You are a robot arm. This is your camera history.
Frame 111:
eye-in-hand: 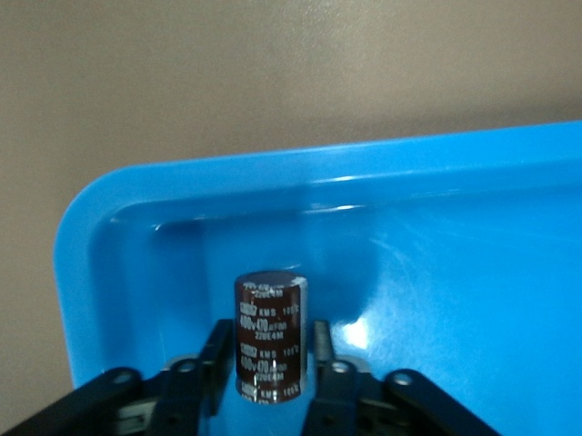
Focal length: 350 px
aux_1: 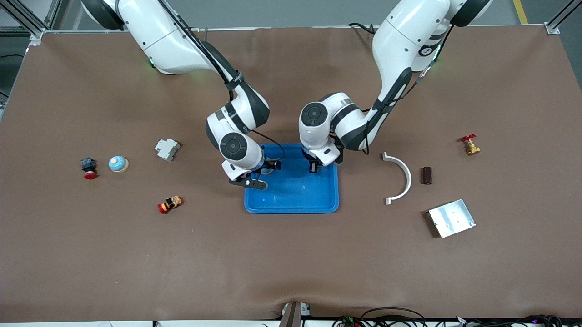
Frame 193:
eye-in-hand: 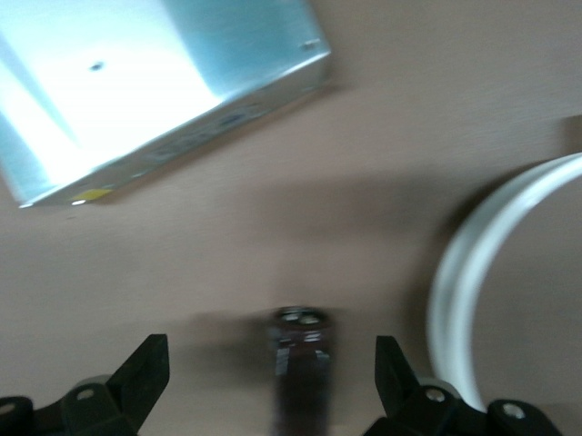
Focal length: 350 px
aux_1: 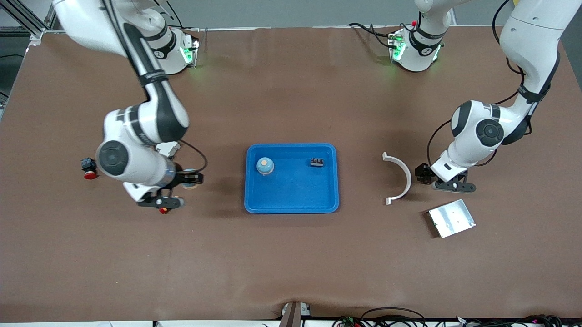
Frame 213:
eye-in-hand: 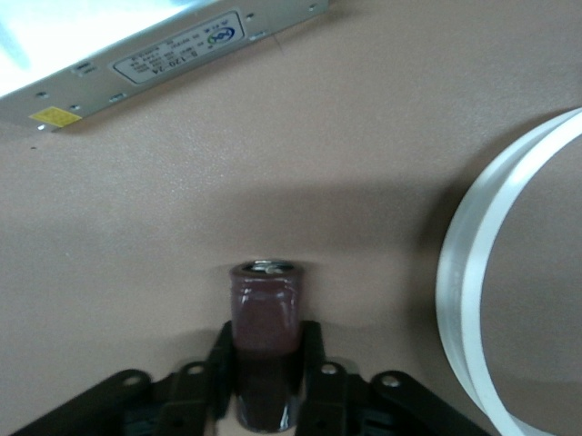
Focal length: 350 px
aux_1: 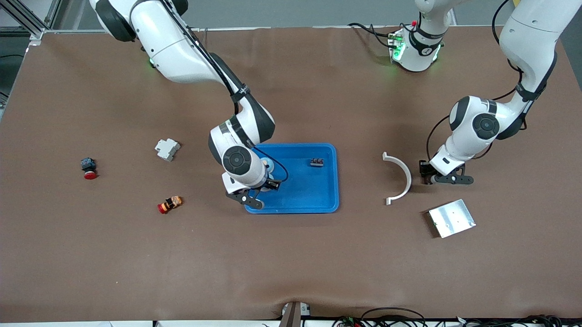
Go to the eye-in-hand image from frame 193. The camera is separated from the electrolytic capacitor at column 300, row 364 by 154mm.
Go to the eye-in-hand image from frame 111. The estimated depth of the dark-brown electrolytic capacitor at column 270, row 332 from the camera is 127mm.
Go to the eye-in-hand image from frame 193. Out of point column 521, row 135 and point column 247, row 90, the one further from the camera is point column 521, row 135.
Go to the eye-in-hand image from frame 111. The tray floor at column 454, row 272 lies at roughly 158mm from the camera.
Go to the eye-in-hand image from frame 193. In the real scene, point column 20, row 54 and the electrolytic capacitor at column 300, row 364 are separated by 164mm, point to point.
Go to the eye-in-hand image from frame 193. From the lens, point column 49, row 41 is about 130mm away.
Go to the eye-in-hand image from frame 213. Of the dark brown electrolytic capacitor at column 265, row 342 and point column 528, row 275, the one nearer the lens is the dark brown electrolytic capacitor at column 265, row 342.
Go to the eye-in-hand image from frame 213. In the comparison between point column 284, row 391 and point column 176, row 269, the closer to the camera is point column 284, row 391.
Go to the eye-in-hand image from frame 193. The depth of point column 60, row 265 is 176mm.
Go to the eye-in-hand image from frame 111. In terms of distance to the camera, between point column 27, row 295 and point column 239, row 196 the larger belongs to point column 27, row 295.
